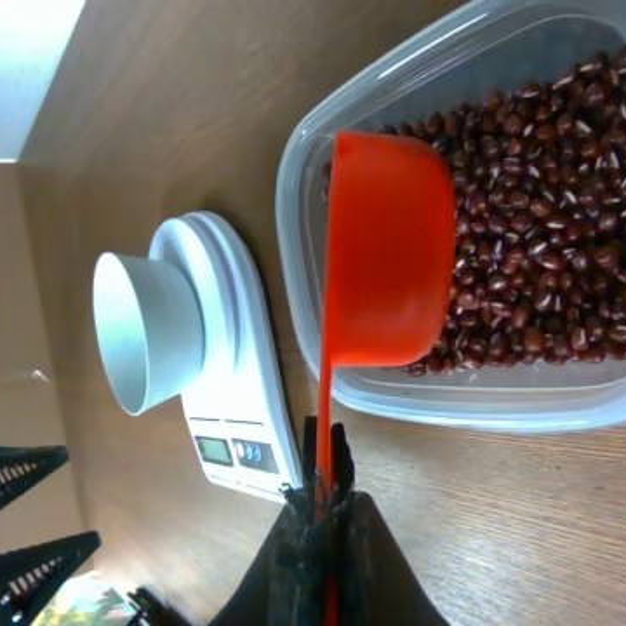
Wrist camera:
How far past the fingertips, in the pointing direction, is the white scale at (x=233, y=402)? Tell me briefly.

The gripper's remaining advance to be level with the white scale at (x=233, y=402) is 28.3 cm.

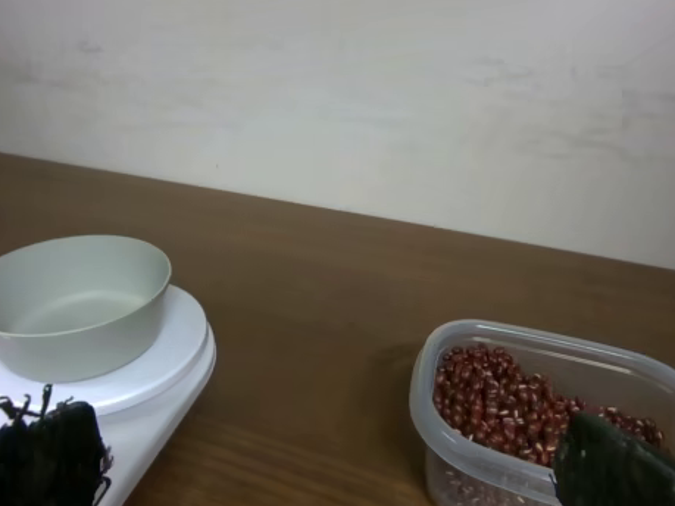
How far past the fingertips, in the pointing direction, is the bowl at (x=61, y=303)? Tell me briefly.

The gripper's remaining advance to be level with the bowl at (x=61, y=303) is 22.8 cm.

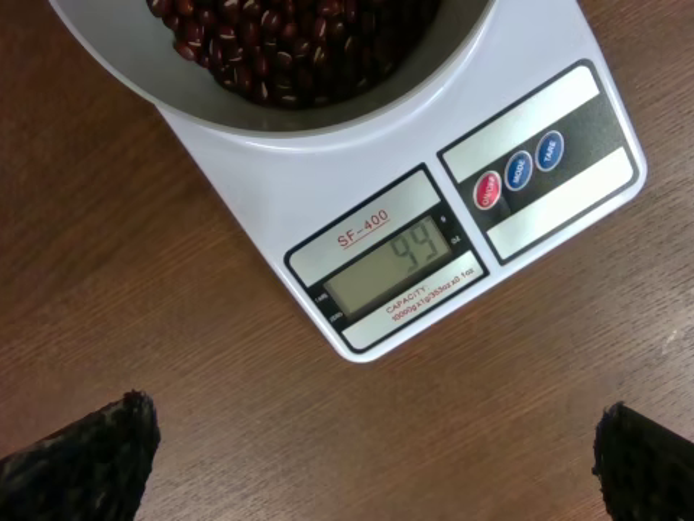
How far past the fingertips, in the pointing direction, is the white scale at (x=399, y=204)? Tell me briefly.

The gripper's remaining advance to be level with the white scale at (x=399, y=204) is 10.8 cm.

